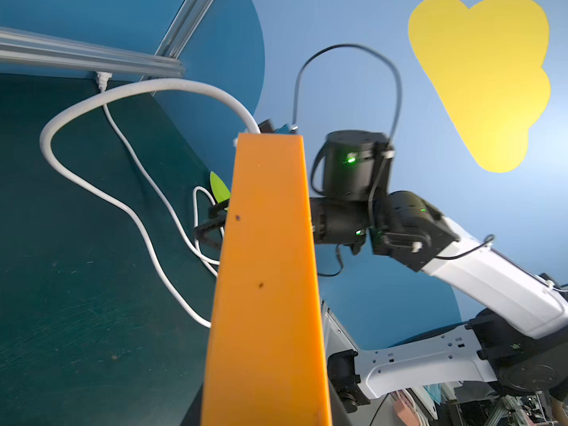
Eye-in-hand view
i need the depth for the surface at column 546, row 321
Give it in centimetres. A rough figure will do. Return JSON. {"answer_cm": 35}
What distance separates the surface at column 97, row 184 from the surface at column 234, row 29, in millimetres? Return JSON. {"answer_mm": 427}
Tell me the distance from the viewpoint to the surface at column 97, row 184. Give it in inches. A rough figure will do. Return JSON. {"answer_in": 16}
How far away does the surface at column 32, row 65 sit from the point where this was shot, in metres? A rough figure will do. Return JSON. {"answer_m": 0.37}
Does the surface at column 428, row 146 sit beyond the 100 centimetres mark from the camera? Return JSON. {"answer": false}
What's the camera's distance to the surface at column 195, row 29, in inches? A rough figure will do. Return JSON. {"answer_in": 24}
